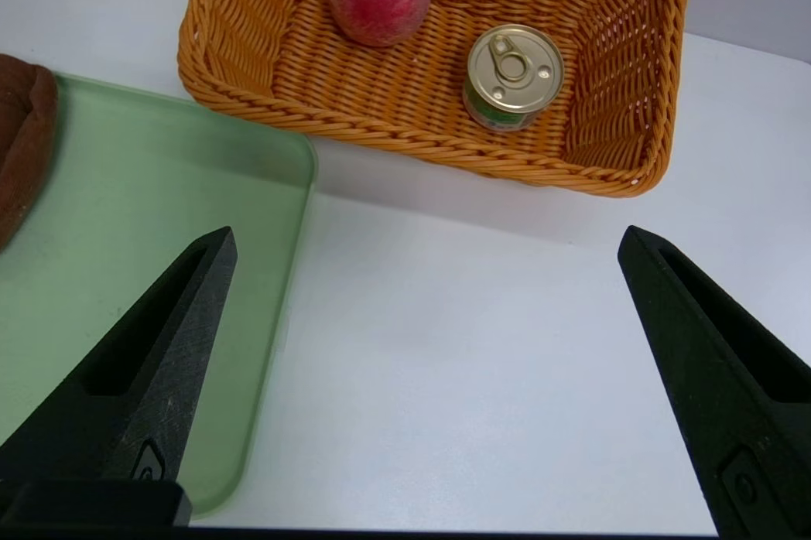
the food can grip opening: 6.4 centimetres
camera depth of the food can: 34.0 centimetres
